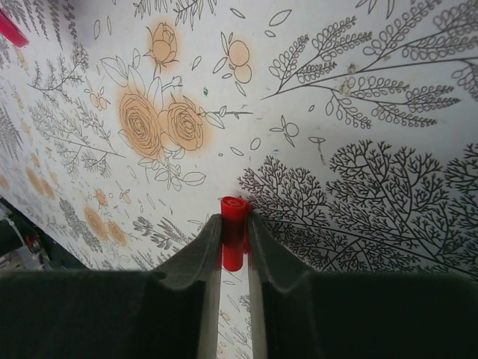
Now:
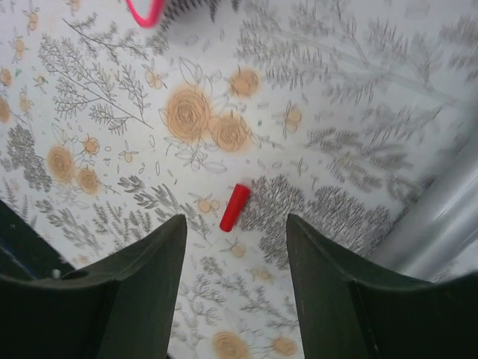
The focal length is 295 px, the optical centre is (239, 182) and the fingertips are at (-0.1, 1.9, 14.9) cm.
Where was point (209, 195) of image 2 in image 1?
[206, 217]
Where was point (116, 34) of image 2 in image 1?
[55, 71]
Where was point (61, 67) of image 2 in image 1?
[49, 131]
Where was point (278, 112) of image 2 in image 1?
[218, 61]
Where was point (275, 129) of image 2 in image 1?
[226, 89]
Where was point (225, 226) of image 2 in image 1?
[231, 265]
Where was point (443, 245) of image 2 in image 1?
out of view
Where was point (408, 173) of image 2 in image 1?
out of view
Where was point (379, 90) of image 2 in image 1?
out of view
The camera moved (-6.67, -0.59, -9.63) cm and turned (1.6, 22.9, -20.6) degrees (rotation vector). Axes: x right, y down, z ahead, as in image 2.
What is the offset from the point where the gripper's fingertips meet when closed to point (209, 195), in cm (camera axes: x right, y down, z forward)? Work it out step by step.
Match in image 1: (206, 217)
Lens distortion: small
With the camera's turn undone = (206, 217) rotated by (-1.6, -22.9, 20.6) degrees = (62, 192)
Shift in x = 62 - 209 = -147 px
Pixels from centre = 62 - 239 = -177 px
Depth = (focal length * move right - pixels from centre * move ahead) / shift = (295 * (-6.67) - (-177) * (-9.63)) / (-147) = (-1967.65 - 1704.51) / (-147) = -3672.16 / (-147) = 25.0 cm
Right of the camera = (x - centre x) * depth / focal length = (209 - 239) * 25.0 / 295 = -2.5 cm
Down from the camera = (y - centre y) * depth / focal length = (195 - 182) * 25.0 / 295 = 1.1 cm
Offset = (right, down, depth) - fingertips = (-2.5, 1.1, 25.0) - (-0.1, 1.9, 14.9) = (-2.4, -0.8, 10.1) cm
Is that point where the fingertips would close? no
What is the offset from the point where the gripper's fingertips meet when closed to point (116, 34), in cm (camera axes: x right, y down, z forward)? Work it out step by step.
Match in image 1: (55, 71)
Lens distortion: small
With the camera's turn undone = (55, 71) rotated by (-1.6, -22.9, 20.6) degrees = (-85, -68)
Shift in x = -85 - 116 = -201 px
Pixels from centre = -85 - 239 = -324 px
Depth = (focal length * move right - pixels from centre * move ahead) / shift = (295 * (-6.67) - (-324) * (-9.63)) / (-201) = (-1967.65 - 3120.12) / (-201) = -5087.77 / (-201) = 25.3 cm
Right of the camera ~ -10.7 cm
Down from the camera ~ -12.9 cm
Offset = (right, down, depth) - fingertips = (-10.7, -12.9, 25.3) - (-0.1, 1.9, 14.9) = (-10.6, -14.8, 10.4) cm
Is that point where the fingertips would close? no
